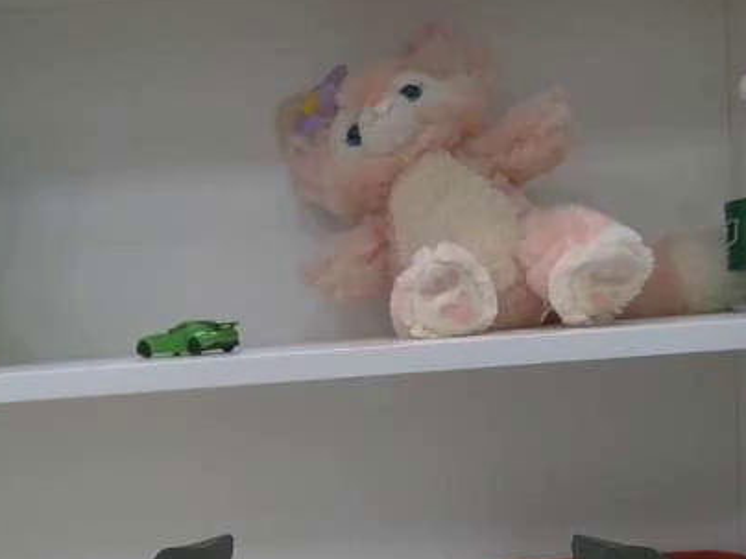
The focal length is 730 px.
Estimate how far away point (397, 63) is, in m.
0.594
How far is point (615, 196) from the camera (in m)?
0.674
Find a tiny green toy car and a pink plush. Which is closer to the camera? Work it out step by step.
Tiny green toy car: at (192, 336), depth ≈ 51.3 cm
Pink plush: at (394, 150), depth ≈ 57.2 cm
Depths: 51.3 < 57.2
Closer: tiny green toy car
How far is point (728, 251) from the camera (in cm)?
56.1
